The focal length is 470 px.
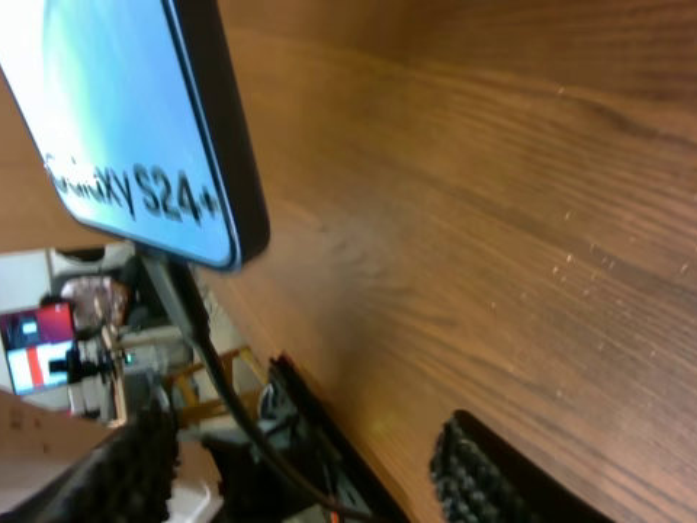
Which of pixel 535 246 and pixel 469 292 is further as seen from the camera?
pixel 469 292

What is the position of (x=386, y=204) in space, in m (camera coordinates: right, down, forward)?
(0.030, -0.047, 0.384)

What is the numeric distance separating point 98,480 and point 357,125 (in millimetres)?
371

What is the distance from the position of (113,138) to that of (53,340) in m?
2.820

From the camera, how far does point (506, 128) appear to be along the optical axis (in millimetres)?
281

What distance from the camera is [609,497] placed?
26.2 centimetres

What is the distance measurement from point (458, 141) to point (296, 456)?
0.336 meters

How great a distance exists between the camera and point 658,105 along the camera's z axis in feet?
0.708

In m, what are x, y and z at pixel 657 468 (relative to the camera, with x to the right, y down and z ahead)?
(0.151, 0.101, 0.239)

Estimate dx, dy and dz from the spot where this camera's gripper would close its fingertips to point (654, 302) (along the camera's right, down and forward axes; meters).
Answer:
(0.150, -0.015, 0.135)

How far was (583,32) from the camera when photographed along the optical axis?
0.238m

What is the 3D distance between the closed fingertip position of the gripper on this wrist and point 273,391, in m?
0.499

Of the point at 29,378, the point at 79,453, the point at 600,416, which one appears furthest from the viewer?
the point at 29,378

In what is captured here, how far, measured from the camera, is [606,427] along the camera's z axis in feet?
0.846

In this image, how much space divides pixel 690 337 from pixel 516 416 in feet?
0.384

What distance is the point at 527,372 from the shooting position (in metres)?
0.293

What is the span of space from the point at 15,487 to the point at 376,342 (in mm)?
279

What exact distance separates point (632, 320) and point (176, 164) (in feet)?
0.783

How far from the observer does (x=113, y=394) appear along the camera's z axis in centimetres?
247.4

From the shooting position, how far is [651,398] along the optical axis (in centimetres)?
23.7

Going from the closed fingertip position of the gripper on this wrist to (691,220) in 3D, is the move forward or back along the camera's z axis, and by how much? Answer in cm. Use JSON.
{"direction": "forward", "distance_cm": 11.7}

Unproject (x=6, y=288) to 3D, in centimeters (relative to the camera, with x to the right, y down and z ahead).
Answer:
(-231.3, 18.1, 301.4)

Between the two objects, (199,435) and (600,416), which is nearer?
(600,416)

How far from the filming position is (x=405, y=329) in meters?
0.385

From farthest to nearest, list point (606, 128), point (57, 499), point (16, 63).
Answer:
point (606, 128), point (16, 63), point (57, 499)

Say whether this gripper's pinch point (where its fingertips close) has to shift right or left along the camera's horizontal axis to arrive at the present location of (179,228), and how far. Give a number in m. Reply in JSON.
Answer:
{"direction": "left", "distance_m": 0.024}

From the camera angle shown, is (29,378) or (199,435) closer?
(199,435)
